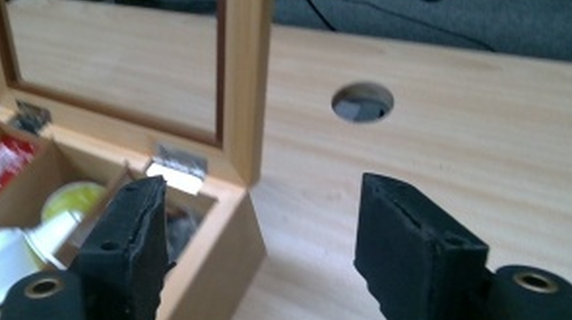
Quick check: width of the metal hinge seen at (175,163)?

2.0 cm

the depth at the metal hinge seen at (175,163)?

24.8 cm

